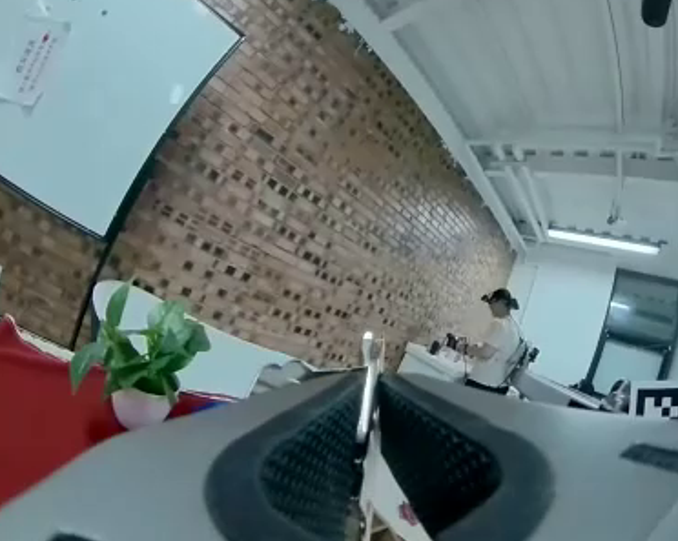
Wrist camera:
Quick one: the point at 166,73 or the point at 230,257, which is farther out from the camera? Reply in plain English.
The point at 230,257 is the more distant one.
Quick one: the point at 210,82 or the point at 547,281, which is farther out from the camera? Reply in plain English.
The point at 547,281 is the more distant one.
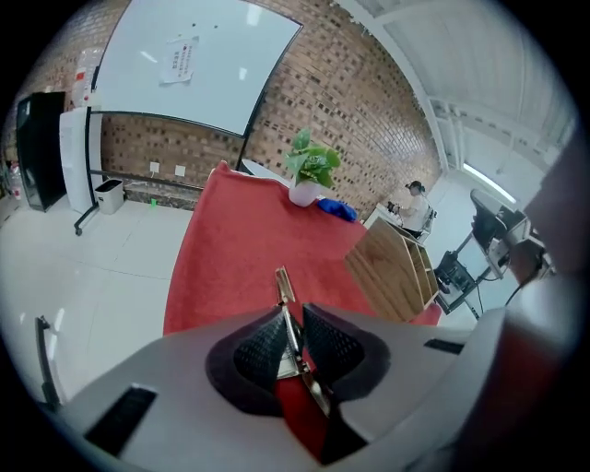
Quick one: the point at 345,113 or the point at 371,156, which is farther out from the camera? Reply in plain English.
The point at 371,156 is the more distant one.
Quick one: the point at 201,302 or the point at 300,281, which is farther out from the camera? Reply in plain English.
The point at 300,281 is the more distant one.
